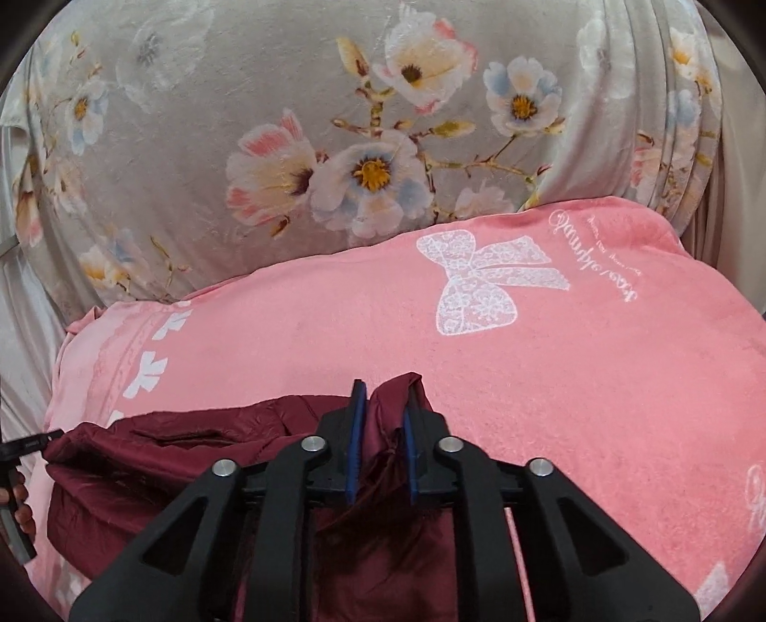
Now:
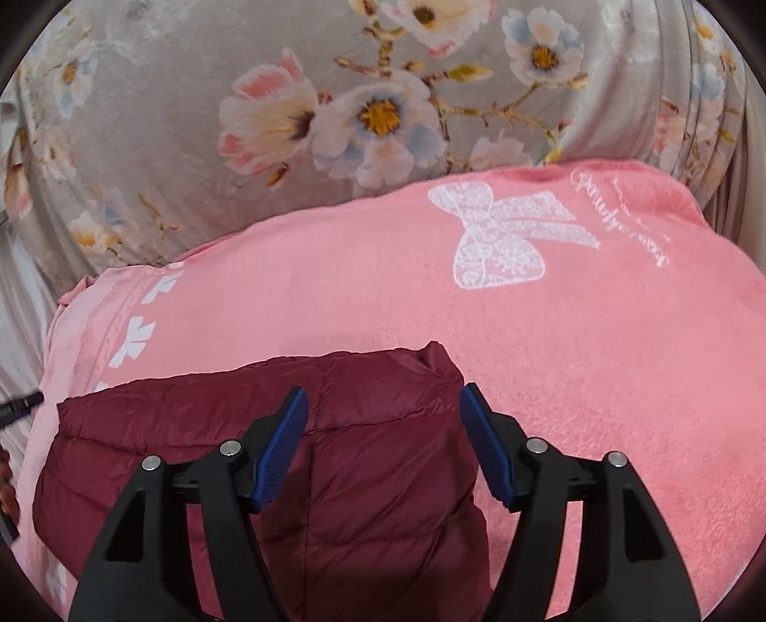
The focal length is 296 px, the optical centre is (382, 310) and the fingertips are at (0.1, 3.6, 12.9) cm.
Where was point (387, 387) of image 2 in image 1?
[377, 412]
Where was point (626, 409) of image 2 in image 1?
[582, 432]
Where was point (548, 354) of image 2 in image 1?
[514, 390]
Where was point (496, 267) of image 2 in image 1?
[473, 315]
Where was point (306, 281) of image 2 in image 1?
[308, 327]
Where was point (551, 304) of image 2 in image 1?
[520, 345]
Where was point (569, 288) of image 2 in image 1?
[537, 330]
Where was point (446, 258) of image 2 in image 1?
[430, 308]
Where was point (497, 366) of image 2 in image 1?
[468, 401]
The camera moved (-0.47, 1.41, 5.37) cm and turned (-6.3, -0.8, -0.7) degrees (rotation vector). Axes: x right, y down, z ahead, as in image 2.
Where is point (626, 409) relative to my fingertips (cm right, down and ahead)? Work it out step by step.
Match in image 1: (582, 432)
Lens distortion: too large to triangulate
Depth by eye ≈ 15.3 cm
Right of the camera ≈ 18.1 cm
Down from the camera ≈ 7.3 cm
Offset = (right, down, depth) - fingertips = (18.1, 7.3, 15.3) - (0.1, 3.6, 12.9) = (18.0, 3.7, 2.4) cm
Between the fingers? no
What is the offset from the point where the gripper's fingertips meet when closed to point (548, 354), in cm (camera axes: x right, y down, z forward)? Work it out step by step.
Match in image 1: (514, 390)
Lens distortion: too large to triangulate
Depth by eye ≈ 21.1 cm
Right of the camera ≈ 13.5 cm
Down from the camera ≈ 3.6 cm
Offset = (right, down, depth) - fingertips = (13.5, 3.6, 21.1) - (0.1, 3.6, 12.9) = (13.4, 0.0, 8.2) cm
Between the fingers? no
